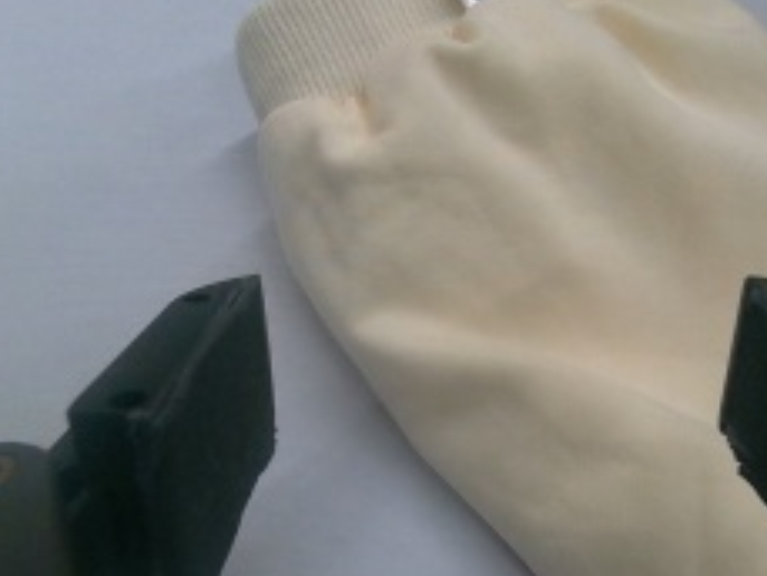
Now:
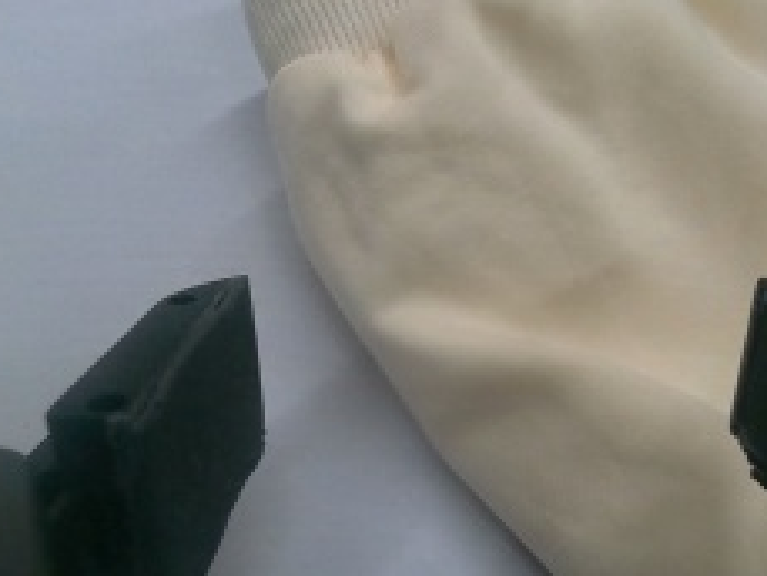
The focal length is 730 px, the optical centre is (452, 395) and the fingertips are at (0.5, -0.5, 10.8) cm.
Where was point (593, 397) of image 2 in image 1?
[555, 396]
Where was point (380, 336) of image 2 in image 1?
[359, 345]
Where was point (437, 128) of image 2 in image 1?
[404, 163]
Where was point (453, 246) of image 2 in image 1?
[421, 264]
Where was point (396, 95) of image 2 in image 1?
[369, 135]
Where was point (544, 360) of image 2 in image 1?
[507, 363]
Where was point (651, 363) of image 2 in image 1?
[606, 365]
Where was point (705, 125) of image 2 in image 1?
[642, 153]
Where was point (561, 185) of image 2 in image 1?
[511, 209]
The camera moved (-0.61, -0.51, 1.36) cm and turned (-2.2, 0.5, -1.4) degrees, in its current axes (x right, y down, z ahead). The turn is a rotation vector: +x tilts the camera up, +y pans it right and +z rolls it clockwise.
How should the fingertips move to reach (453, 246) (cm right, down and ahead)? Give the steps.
Match in image 1: (421, 264)
Lens distortion: small
With the camera's turn undone = (421, 264) rotated by (2.2, -0.5, 1.4) degrees = (418, 234)
Parallax in x = 418 - 453 = -35 px
Pixels from centre = 418 - 452 = -34 px
Depth = (focal length * move right - pixels from centre * move ahead) / parallax = (730 * (-0.61) - (-34) * 1.36) / (-35) = (-445.3 - (-46.24)) / (-35) = -399.06 / (-35) = 11.4 cm
Right of the camera = (x - centre x) * depth / focal length = (453 - 452) * 11.4 / 730 = 0.0 cm
Down from the camera = (y - centre y) * depth / focal length = (246 - 395) * 11.4 / 730 = -2.3 cm
Offset = (right, down, depth) - fingertips = (0.0, -2.3, 11.4) - (0.5, -0.5, 10.8) = (-0.5, -1.8, 0.6) cm
Between the fingers? maybe
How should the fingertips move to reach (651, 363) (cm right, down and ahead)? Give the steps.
Match in image 1: (606, 365)
Lens distortion: small
With the camera's turn undone = (606, 365) rotated by (2.2, -0.5, 1.4) degrees = (601, 341)
Parallax in x = 601 - 651 = -50 px
Pixels from centre = 601 - 452 = 149 px
Depth = (focal length * move right - pixels from centre * move ahead) / parallax = (730 * (-0.61) - 149 * 1.36) / (-50) = (-445.3 - 202.64) / (-50) = -647.94 / (-50) = 13.0 cm
Right of the camera = (x - centre x) * depth / focal length = (651 - 452) * 13.0 / 730 = 3.5 cm
Down from the camera = (y - centre y) * depth / focal length = (363 - 395) * 13.0 / 730 = -0.6 cm
Offset = (right, down, depth) - fingertips = (3.5, -0.6, 13.0) - (0.5, -0.5, 10.8) = (3.0, -0.1, 2.2) cm
Between the fingers? no
